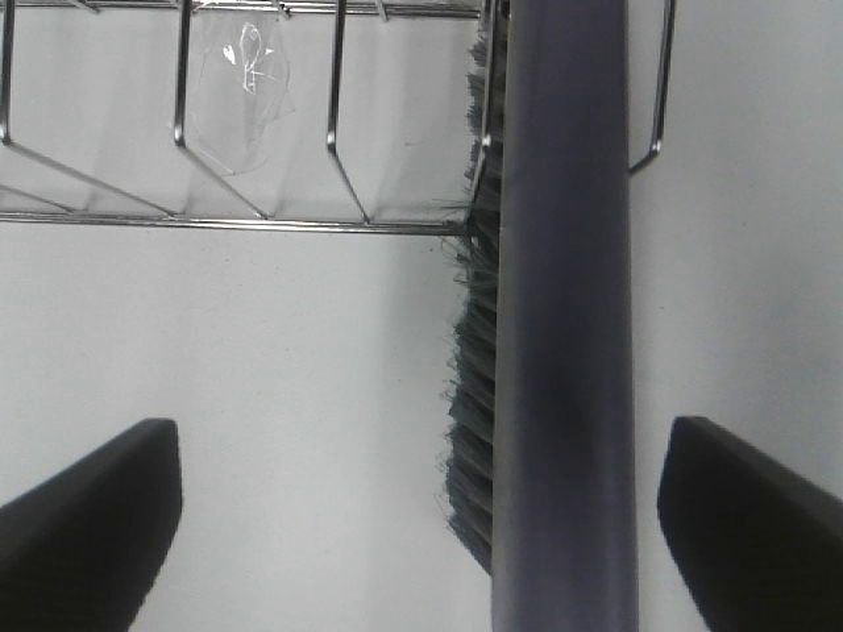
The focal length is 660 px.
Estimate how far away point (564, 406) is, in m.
0.15
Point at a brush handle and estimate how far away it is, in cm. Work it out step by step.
Position in the image: (563, 539)
Edge pixels: (498, 316), (630, 316)
Span in pixels = 630 − 498 = 132 px
Real span ≈ 3.1 cm
Depth = focal length × real span ÷ span in pixels = 660 × 3.1 ÷ 132 = 15.5 cm
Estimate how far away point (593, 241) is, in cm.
15.5
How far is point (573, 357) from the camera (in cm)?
15.2
